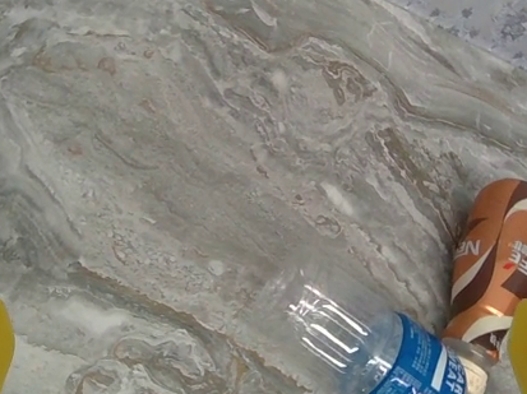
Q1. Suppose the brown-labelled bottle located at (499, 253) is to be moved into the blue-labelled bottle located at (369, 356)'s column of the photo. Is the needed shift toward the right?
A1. No

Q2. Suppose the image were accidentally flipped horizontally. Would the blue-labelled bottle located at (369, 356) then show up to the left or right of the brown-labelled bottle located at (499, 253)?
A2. Right

